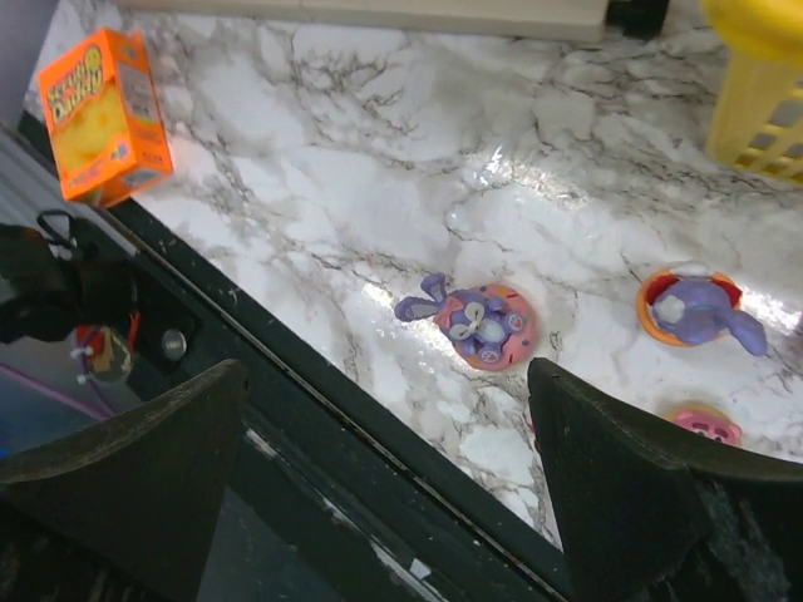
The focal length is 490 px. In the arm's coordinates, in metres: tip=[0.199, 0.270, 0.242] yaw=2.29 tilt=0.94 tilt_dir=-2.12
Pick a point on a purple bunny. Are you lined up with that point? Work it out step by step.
Purple bunny: pixel (693, 310)
Where the gripper would land if lowered straight down: (506, 333)
Error right in the picture ≈ 0.105 m
Error up in the picture ≈ 0.015 m
Picture right, in the arm's axes = (cos(yaw), sin(yaw)) = (cos(2.29), sin(2.29)) = (-0.659, 0.752)
Picture up, in the arm's axes = (-sin(yaw), cos(yaw)) = (-0.752, -0.659)
Move = error right × picture right + error up × picture up = 0.105 × (-0.659, 0.752) + 0.015 × (-0.752, -0.659) = (-0.080, 0.069) m
Goal = tip + move = (0.199, 0.270) + (-0.080, 0.069) = (0.119, 0.339) m
Length of the move = √((-0.080)² + 0.069²) = 0.106 m
Lined up (within 0.02 m)? 0.106 ≥ 0.02, so no
